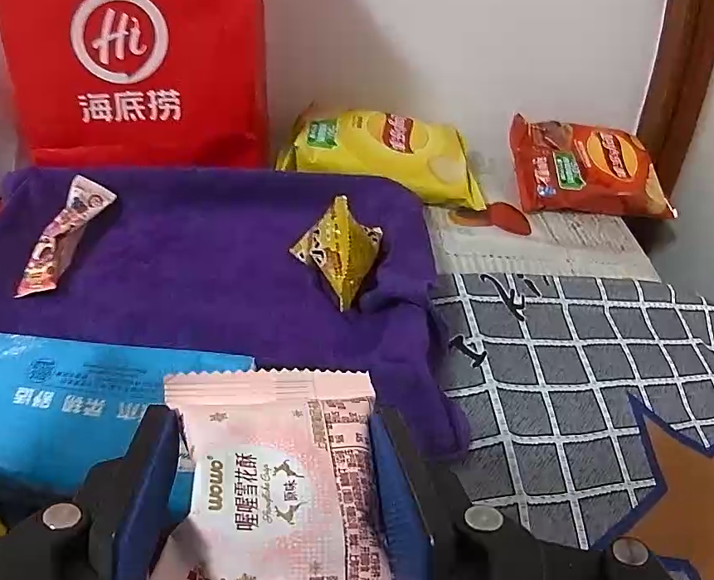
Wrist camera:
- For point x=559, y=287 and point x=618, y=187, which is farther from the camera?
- Point x=618, y=187
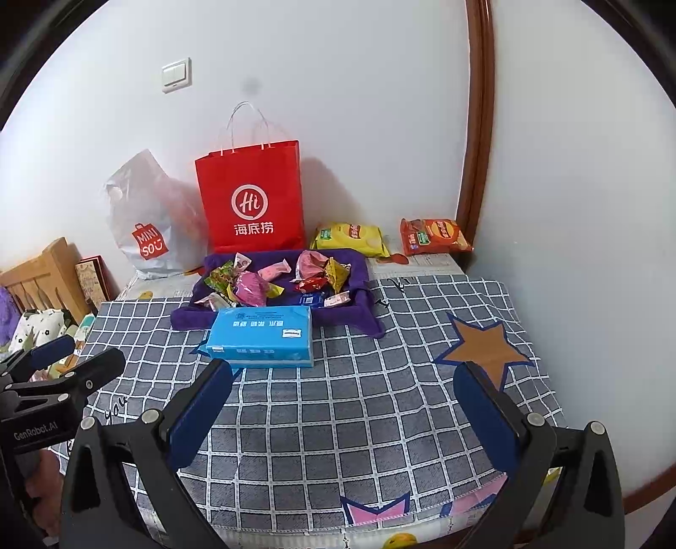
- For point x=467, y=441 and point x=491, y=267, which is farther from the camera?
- Point x=491, y=267
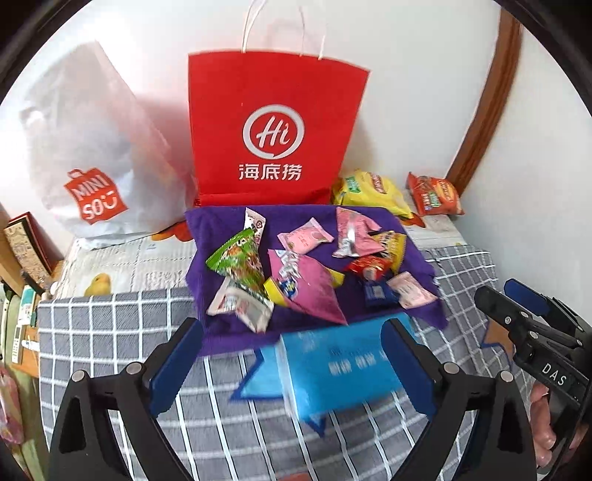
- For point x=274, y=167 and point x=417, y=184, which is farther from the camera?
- Point x=417, y=184
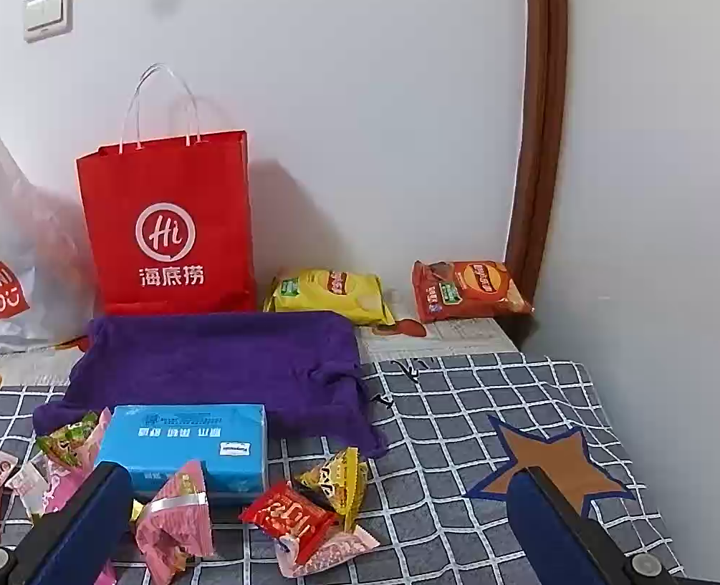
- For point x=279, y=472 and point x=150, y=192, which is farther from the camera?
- Point x=150, y=192
